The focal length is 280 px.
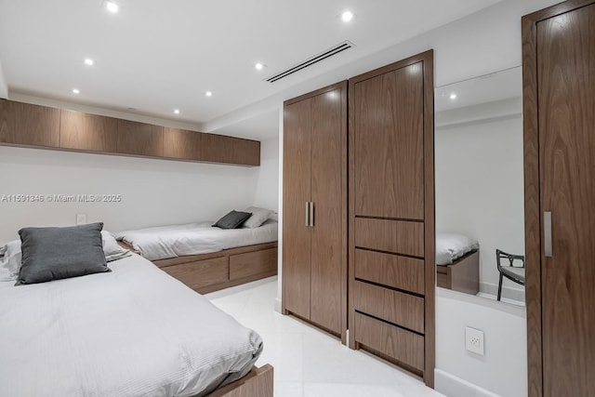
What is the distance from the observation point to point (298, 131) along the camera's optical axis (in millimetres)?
2758

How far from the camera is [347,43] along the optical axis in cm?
211

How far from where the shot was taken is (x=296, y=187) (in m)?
2.79

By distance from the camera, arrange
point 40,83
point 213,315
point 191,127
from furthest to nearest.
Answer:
point 191,127
point 40,83
point 213,315

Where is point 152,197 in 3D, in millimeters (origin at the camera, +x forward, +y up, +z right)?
(4016, 13, -2090)

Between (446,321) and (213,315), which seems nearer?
(213,315)

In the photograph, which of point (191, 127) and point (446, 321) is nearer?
point (446, 321)

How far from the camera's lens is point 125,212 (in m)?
3.76

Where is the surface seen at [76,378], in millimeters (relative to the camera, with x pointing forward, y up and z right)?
(867, -563, -689)

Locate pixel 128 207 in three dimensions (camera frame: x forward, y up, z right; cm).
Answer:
(379, -13, -230)

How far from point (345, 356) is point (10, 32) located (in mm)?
3394

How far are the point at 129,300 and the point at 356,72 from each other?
229cm

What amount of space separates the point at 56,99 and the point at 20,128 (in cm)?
67

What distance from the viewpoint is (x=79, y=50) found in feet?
7.20

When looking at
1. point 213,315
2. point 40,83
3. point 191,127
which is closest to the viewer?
point 213,315

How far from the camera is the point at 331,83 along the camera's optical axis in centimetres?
253

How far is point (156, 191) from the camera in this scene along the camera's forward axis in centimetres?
405

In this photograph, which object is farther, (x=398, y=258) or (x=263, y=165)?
(x=263, y=165)

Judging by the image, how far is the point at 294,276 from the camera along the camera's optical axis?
2.83 meters

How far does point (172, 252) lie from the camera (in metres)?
3.20

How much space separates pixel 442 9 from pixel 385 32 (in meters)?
0.37

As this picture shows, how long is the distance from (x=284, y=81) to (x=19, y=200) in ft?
10.5

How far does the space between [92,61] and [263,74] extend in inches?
57.3
